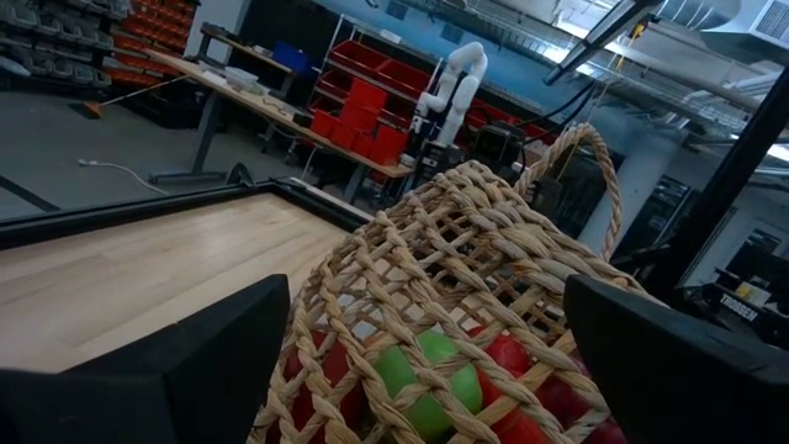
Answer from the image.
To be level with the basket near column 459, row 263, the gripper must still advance 7.5 cm.
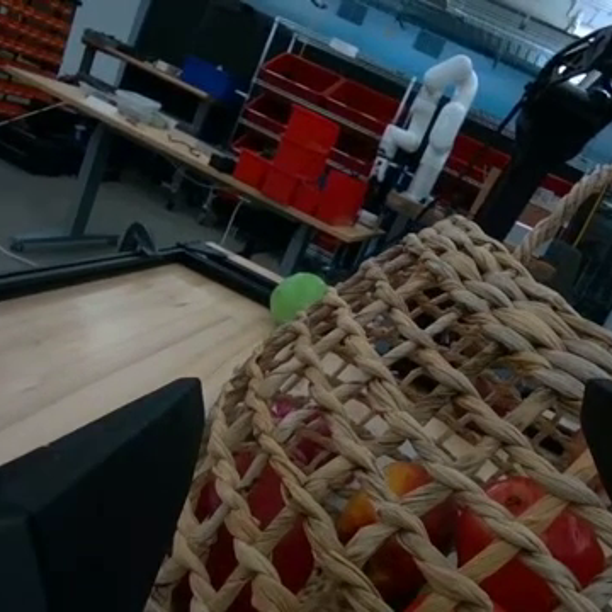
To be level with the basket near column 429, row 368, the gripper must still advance 6.6 cm.
